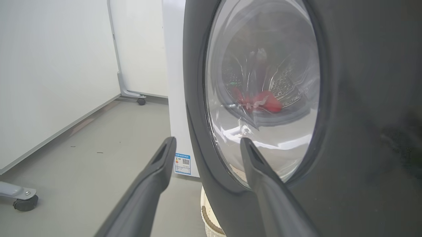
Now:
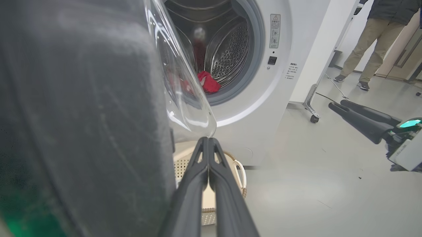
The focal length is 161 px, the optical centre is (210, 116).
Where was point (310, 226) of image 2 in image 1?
out of view
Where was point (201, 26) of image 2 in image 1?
[261, 47]
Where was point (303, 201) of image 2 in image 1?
out of view
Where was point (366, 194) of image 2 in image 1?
out of view
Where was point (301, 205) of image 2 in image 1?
out of view
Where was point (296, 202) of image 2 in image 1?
out of view
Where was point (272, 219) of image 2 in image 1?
out of view
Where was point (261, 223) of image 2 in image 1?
out of view
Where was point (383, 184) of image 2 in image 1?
out of view
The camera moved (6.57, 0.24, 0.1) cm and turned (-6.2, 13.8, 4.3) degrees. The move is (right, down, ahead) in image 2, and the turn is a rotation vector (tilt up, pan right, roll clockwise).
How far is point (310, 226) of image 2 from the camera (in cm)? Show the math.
In image 1: out of view, so can't triangulate
Depth ≈ 51.0 cm
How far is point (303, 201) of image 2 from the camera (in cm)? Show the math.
In image 1: out of view, so can't triangulate
Depth ≈ 58.3 cm
